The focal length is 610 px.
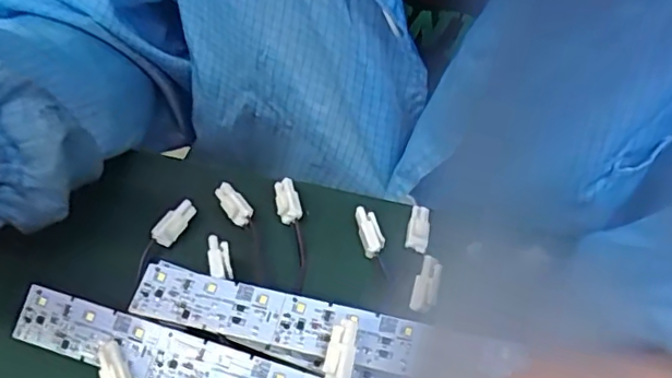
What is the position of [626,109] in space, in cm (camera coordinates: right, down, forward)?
(14.0, -3.8, 29.2)

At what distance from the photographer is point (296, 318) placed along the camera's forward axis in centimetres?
26.2

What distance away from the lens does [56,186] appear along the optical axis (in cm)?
26.8

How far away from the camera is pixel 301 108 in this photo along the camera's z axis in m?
0.355

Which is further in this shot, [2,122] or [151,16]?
[151,16]

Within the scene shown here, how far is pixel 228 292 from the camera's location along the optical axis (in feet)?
0.886

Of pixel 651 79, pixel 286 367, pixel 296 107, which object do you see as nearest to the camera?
pixel 286 367

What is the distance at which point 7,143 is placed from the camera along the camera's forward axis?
0.256 m

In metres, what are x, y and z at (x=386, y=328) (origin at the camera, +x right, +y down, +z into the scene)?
(0.022, 0.060, 0.261)

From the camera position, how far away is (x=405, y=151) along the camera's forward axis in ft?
1.066

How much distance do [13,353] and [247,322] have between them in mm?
135

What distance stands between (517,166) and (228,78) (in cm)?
17.4

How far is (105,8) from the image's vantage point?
1.122 feet

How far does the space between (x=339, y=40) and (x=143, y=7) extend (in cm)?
14.4

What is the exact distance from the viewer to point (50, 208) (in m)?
0.279

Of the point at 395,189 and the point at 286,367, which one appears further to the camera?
the point at 395,189

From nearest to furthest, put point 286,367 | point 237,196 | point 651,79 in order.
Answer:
point 286,367 → point 651,79 → point 237,196

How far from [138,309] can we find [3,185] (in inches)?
3.07

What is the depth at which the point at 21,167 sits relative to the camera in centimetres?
26.0

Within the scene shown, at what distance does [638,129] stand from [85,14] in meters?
0.301

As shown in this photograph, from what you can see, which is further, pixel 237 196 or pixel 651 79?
pixel 237 196

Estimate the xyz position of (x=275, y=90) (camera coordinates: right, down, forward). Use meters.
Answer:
(-0.035, -0.057, 0.353)

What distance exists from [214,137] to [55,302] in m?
0.164
